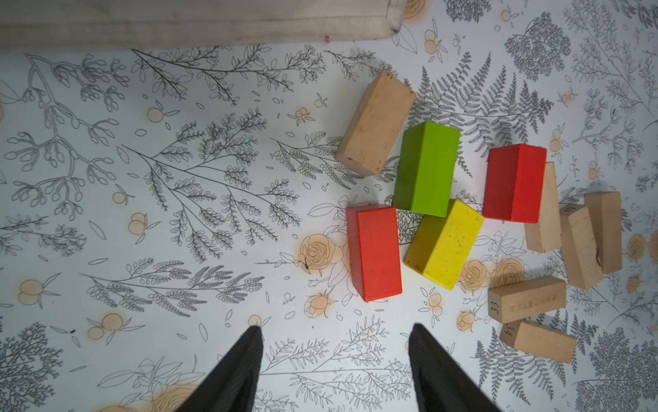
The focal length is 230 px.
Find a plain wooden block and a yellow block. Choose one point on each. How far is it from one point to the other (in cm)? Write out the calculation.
Plain wooden block: pixel (524, 299), depth ≈ 20.9 cm
Yellow block: pixel (439, 249), depth ≈ 17.1 cm
Gap across the image ≈ 10.7 cm
Depth gap = 20.9 − 17.1 = 3.8 cm
Straight-line distance = √(gap across the image² + depth gap²) = √(10.7² + 3.8²) = 11.4 cm
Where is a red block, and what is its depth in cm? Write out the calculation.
Position in the image: (517, 163)
Edges: (509, 220), (519, 144)
Apparent size = √((519 − 509)² + (220 − 144)²) = 77 px
Actual size ≈ 5.8 cm
Depth = focal length × actual size / apparent size = 230 × 5.8 / 77 = 17.3 cm
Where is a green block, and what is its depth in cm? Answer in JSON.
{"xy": [430, 142], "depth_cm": 16.4}
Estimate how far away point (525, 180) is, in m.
0.19
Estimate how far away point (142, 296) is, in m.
0.15
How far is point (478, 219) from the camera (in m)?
0.18
